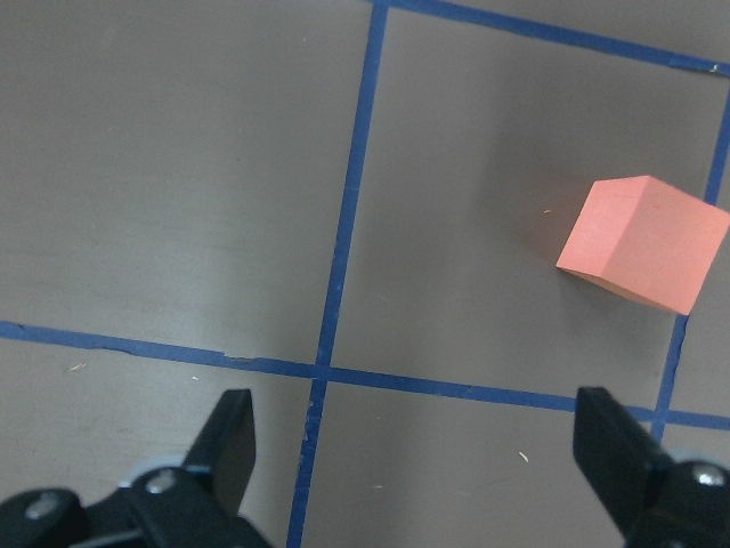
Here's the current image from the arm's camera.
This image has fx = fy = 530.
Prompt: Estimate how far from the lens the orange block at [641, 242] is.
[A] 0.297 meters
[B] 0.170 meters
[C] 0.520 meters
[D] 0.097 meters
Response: [A] 0.297 meters

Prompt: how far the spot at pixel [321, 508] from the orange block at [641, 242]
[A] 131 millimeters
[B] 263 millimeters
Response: [B] 263 millimeters

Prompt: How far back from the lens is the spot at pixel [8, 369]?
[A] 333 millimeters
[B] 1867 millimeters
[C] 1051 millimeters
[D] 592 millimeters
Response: [A] 333 millimeters

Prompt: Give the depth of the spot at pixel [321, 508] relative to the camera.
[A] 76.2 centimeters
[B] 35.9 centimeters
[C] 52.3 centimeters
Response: [B] 35.9 centimeters

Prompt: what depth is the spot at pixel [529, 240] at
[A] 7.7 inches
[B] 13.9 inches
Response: [B] 13.9 inches

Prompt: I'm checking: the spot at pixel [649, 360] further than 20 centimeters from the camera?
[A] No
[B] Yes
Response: [B] Yes

